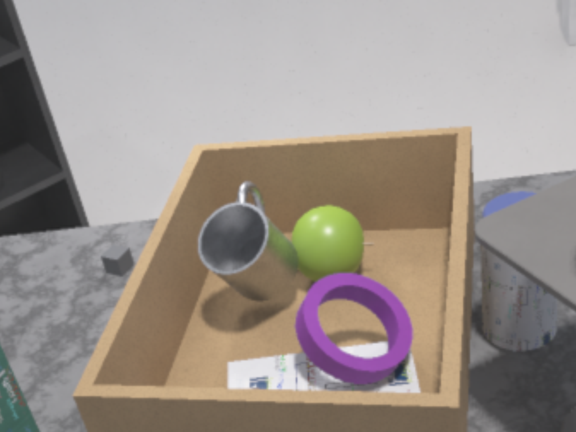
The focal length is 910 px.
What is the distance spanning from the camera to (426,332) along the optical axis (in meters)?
0.887

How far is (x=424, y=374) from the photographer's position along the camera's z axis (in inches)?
33.00

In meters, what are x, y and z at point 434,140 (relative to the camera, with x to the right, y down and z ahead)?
(0.150, -0.076, 0.967)

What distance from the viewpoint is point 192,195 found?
0.979 metres

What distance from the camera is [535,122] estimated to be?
2.514 meters

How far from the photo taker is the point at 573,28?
2.819 m

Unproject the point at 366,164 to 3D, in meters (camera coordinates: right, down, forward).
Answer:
(0.083, -0.054, 0.996)

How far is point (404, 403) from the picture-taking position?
0.651 m

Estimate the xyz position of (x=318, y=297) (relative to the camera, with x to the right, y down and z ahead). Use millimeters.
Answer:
(27, 74, 815)

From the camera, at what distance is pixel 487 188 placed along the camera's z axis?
3.553 ft

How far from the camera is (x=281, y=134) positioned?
106.06 inches

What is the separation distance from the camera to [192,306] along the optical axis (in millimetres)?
965
